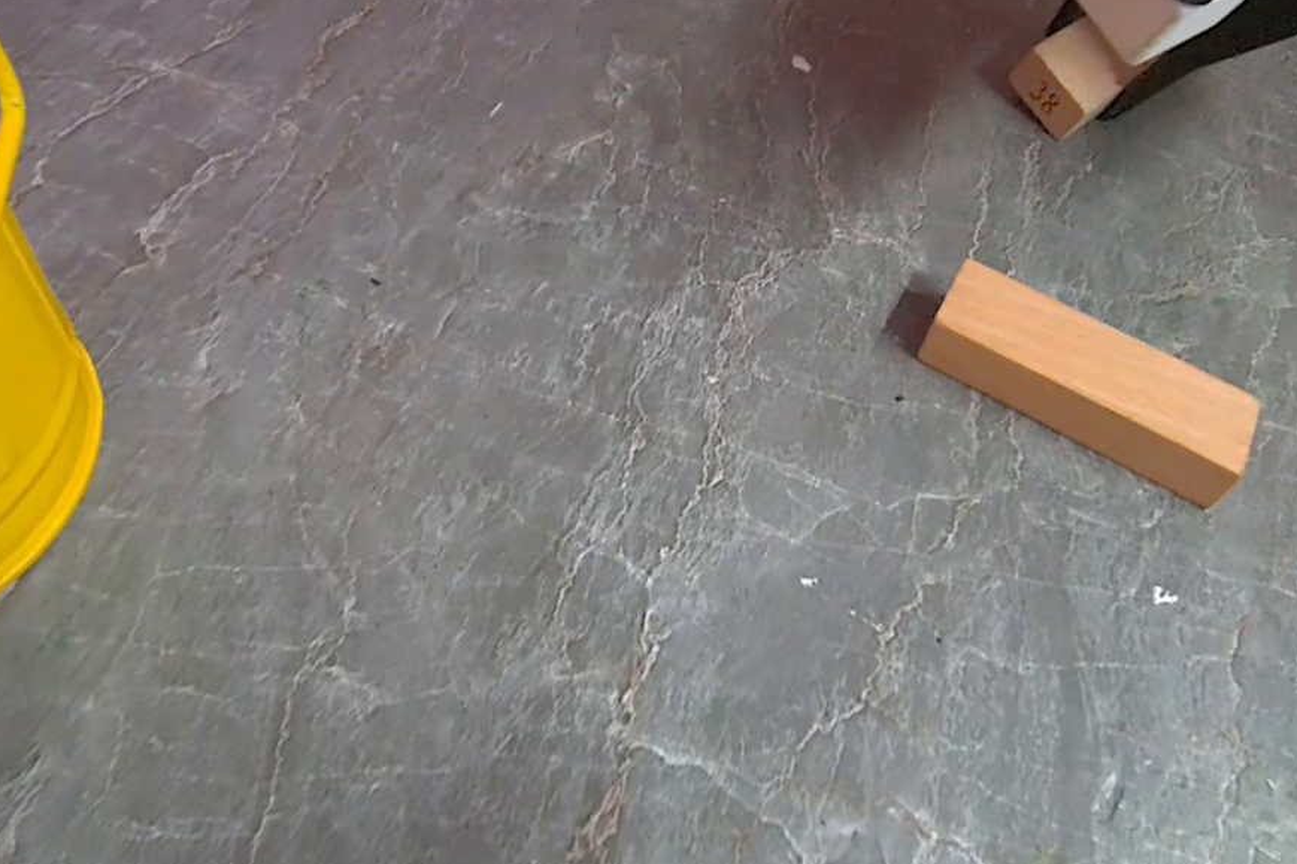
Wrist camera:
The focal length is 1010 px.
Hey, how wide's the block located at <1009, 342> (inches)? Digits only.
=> 1.1
